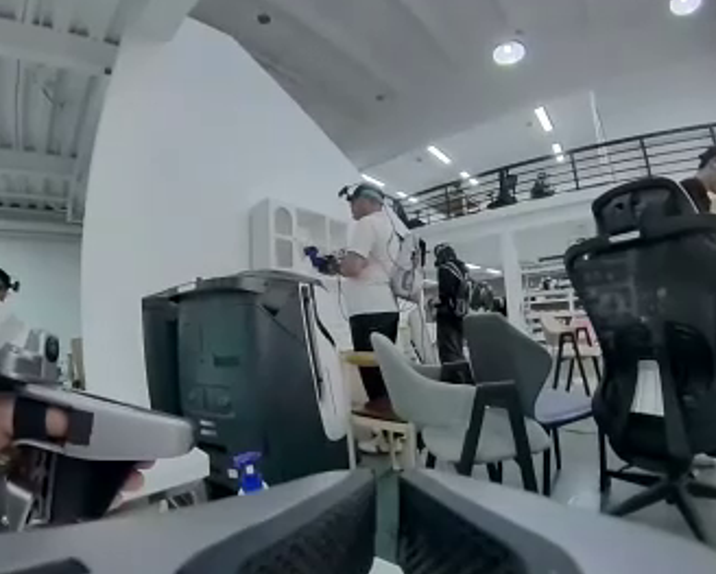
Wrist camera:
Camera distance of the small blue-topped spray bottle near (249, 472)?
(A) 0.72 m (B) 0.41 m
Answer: B
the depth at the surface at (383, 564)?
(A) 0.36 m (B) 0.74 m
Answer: A
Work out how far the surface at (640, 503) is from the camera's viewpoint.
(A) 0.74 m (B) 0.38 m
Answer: A
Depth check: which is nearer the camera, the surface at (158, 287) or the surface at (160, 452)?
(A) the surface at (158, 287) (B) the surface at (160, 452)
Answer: B
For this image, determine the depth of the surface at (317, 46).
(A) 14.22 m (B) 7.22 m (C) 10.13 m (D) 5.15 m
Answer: D
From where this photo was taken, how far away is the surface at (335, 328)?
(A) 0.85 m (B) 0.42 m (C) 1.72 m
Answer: C
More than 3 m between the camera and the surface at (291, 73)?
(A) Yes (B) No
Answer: A
